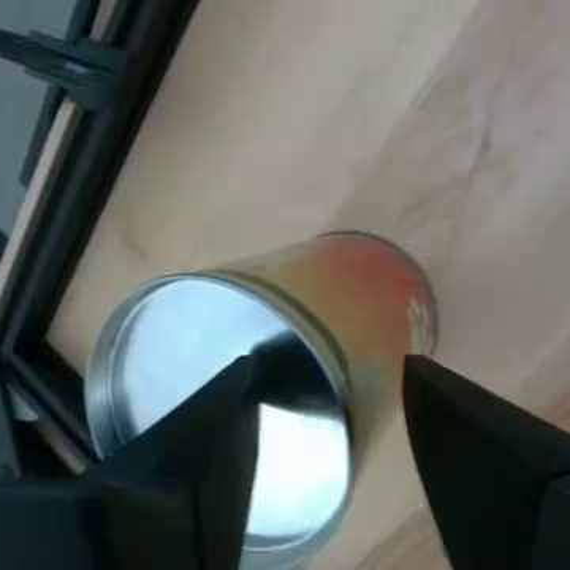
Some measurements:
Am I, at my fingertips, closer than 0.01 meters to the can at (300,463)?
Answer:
No
